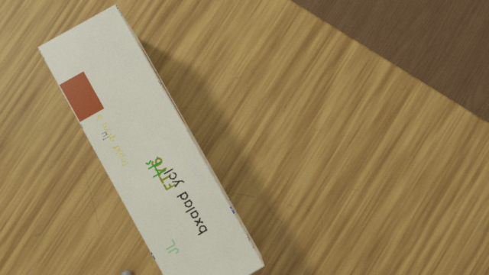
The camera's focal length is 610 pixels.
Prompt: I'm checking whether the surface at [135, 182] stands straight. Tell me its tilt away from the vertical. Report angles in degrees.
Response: 90°

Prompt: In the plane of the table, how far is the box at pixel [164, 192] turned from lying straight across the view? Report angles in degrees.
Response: 60°

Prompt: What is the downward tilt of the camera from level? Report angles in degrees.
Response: 84°

